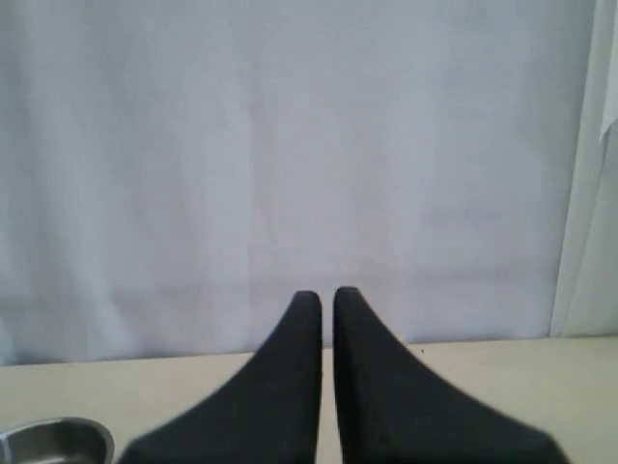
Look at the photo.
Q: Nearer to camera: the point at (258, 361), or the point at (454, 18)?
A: It's the point at (258, 361).
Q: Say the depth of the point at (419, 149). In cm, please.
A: Depth: 68.7 cm.
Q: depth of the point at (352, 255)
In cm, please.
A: Somewhere near 73.1 cm.
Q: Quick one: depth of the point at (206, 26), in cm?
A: Estimated at 64.9 cm.
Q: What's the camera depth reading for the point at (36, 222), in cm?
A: It's roughly 73.0 cm from the lens.
